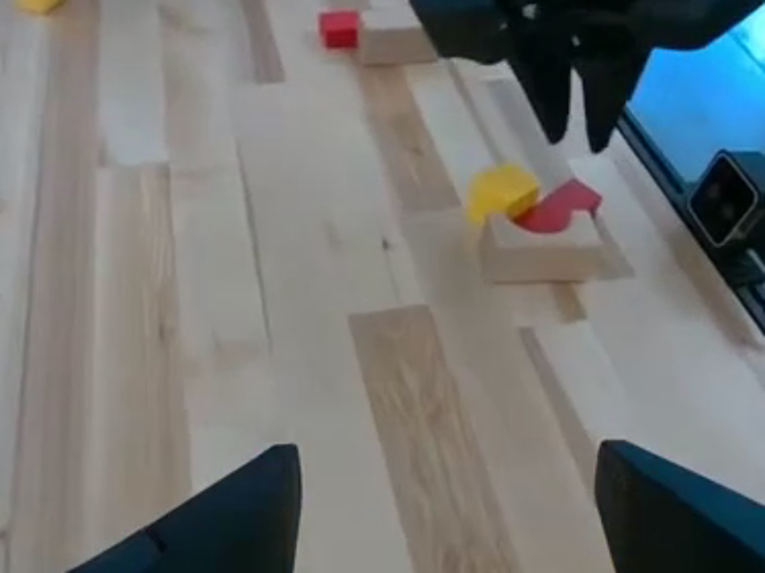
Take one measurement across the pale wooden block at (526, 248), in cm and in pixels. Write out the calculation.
Actual size ~ 6.8 cm
Edge pixels: (479, 251), (600, 245)
Apparent size = sqrt((600 - 479)**2 + (251 - 245)**2) = 121 px
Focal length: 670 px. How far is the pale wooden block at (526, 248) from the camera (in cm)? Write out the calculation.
Distance from the camera = focal length * actual size / apparent size = 670 * 6.8 / 121 = 37.7 cm
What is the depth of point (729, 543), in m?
0.071
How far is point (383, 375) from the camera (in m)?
0.340
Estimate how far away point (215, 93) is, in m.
0.474
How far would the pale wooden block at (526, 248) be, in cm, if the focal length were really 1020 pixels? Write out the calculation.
Distance from the camera = focal length * actual size / apparent size = 1020 * 6.8 / 121 = 57.3 cm
